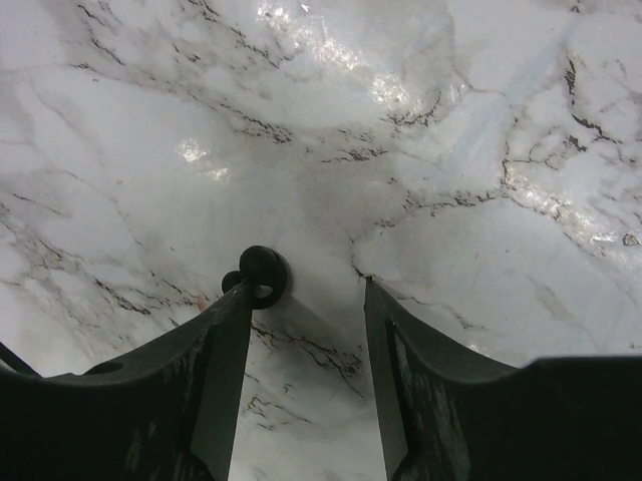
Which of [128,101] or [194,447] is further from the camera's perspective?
[128,101]

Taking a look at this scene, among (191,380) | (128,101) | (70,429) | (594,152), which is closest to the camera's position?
(70,429)

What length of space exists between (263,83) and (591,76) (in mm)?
110

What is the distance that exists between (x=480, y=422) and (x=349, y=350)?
0.113 meters

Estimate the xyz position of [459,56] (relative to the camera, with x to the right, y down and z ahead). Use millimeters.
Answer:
(46, -62, 131)

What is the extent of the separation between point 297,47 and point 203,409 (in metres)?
0.122

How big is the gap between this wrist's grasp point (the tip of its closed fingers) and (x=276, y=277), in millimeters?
16

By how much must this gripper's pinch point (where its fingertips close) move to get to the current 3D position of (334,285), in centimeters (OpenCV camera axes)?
(1.0, -0.3, 0.6)

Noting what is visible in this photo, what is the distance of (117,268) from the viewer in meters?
0.176

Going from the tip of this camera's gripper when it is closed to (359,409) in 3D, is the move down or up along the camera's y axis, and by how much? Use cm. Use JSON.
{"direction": "down", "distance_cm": 5.0}

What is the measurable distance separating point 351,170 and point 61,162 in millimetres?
129

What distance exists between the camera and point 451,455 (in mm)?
58

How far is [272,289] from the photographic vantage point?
6.21 inches

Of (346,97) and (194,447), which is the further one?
(346,97)

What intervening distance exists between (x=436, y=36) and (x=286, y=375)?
5.58 inches

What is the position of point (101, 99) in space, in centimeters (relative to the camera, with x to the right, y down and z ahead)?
(-9.2, -5.9, 16.2)

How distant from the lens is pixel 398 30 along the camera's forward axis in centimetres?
13.3

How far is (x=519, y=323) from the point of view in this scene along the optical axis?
14.3 cm

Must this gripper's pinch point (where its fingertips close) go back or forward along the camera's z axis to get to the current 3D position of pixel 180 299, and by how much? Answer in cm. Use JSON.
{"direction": "forward", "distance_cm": 2.3}

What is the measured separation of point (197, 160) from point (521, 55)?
12.3cm

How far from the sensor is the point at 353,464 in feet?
0.554

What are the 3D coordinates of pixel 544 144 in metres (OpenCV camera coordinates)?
(0.074, -0.033, 0.130)

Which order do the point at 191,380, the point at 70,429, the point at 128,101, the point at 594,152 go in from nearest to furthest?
the point at 70,429 → the point at 191,380 → the point at 594,152 → the point at 128,101

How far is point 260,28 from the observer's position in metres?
0.143

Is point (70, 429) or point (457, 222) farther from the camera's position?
point (457, 222)

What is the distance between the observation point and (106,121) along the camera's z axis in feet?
0.535

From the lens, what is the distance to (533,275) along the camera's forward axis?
0.456 feet
